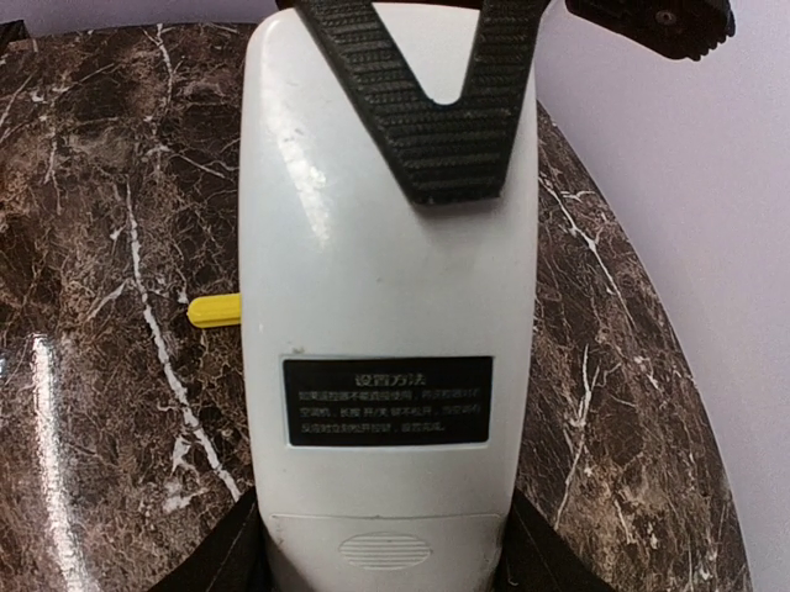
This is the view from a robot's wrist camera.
What is the longest dimension of the black rectangular label @ <393, 401>?
Answer:
~36 mm.
